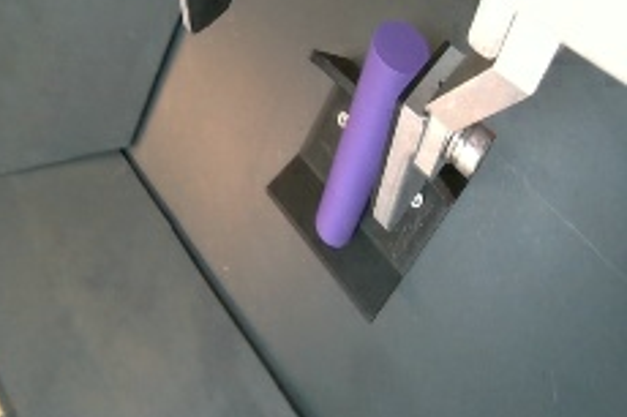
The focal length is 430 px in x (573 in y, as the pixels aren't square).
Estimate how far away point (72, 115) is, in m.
0.47
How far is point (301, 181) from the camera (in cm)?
37.2
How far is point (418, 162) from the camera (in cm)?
11.5
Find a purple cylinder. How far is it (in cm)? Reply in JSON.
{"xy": [399, 53], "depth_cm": 23.2}
